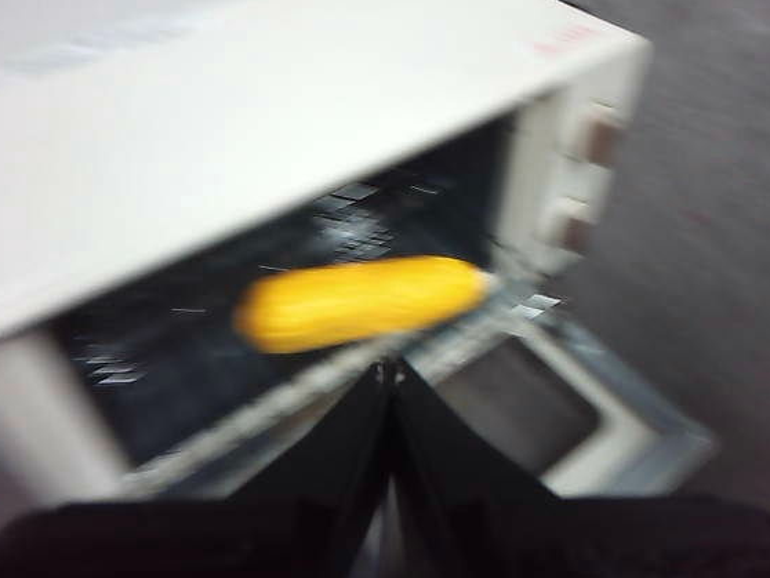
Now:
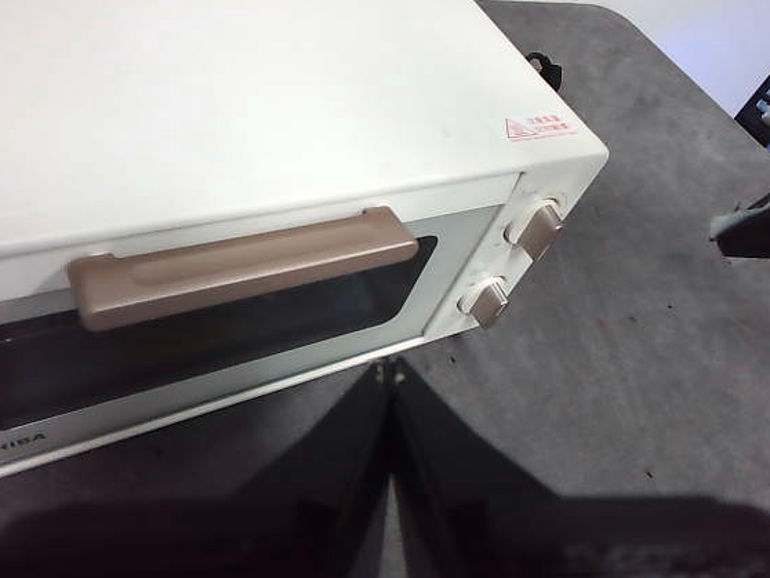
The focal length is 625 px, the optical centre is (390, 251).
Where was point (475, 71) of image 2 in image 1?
[490, 14]
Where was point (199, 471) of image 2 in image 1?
hidden
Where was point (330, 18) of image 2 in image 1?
[346, 17]
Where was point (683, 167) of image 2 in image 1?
[736, 49]
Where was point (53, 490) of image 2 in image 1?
hidden
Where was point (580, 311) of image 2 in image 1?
[674, 215]
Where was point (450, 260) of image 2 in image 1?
[524, 193]
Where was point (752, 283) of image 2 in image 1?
out of view
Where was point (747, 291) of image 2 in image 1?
out of view
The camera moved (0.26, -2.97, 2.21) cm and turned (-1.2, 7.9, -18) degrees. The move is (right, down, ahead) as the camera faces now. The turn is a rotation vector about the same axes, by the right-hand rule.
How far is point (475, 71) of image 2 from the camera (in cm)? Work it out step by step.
In image 1: (490, 14)
Lens distortion: small
Corrected for the turn = (490, 14) rotated by (1.2, -7.9, 18) degrees = (474, 33)
Shift in y = 33 - 71 = -38 px
Pixels from centre = 33 - 251 = -218 px
Depth = (focal length * move down - pixels from centre * move ahead) / shift = (625 * (-2.97) - (-218) * 2.21) / (-38) = (-1856.25 - (-481.78)) / (-38) = -1374.47 / (-38) = 36.2 cm
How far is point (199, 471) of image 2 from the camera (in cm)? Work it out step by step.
In image 1: hidden, so can't triangulate
Estimated depth: about 37.3 cm
